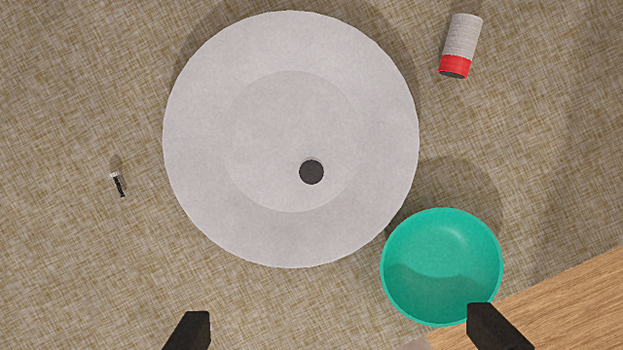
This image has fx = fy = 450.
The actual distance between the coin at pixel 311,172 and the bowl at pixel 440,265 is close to 15 centimetres.
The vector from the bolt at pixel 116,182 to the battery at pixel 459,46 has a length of 33 centimetres.
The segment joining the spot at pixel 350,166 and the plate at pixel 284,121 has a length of 7 centimetres.
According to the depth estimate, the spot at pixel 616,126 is 41 centimetres from the camera.
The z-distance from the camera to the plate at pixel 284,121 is 41 centimetres.
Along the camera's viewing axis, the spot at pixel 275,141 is 41 centimetres out.
